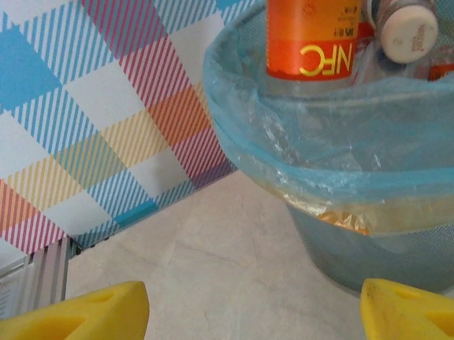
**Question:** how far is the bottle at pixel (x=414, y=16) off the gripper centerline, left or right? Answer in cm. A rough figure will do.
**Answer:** 12 centimetres to the right, approximately.

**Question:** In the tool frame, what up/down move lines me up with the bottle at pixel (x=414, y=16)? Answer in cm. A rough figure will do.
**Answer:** The gripper should go 8 centimetres up.

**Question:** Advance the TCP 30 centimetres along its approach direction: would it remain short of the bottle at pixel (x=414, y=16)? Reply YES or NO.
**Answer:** NO

